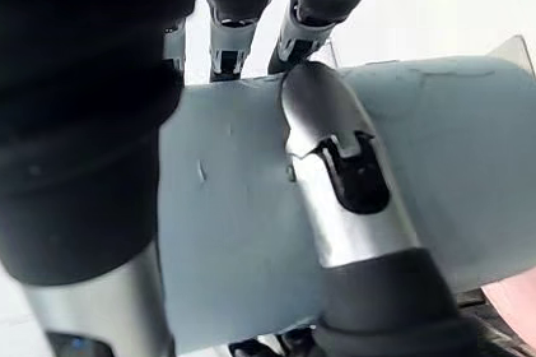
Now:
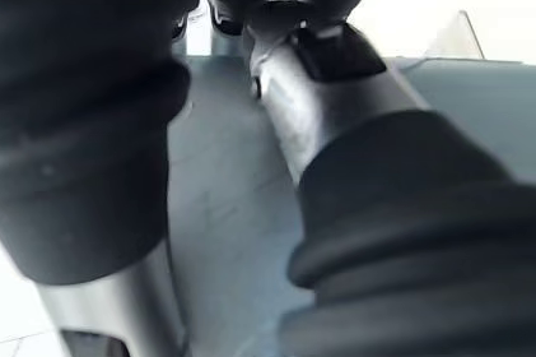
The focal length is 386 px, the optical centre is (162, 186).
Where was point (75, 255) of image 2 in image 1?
on the gripper
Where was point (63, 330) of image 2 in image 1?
on the gripper
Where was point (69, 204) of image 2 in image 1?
on the gripper
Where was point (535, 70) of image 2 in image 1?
out of view
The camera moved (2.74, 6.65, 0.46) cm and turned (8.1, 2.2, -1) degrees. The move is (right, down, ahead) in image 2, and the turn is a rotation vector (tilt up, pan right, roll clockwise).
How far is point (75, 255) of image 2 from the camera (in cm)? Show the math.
Same point in image 1: it moves with the camera, so can't triangulate
Estimated depth ≈ 6.1 cm
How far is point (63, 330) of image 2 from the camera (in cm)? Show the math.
Same point in image 1: it moves with the camera, so can't triangulate
Estimated depth ≈ 7.0 cm
